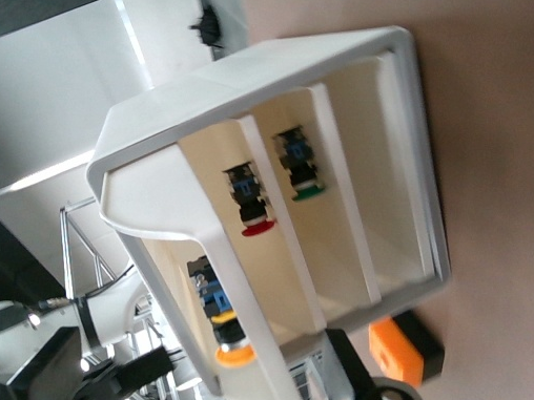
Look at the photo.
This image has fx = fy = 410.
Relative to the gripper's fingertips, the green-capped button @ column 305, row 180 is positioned 3.7 in to the right, 2.2 in up and 11.3 in forward.
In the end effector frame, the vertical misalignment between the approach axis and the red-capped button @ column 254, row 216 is 0.6 in up.
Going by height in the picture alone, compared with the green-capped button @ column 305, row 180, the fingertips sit lower.
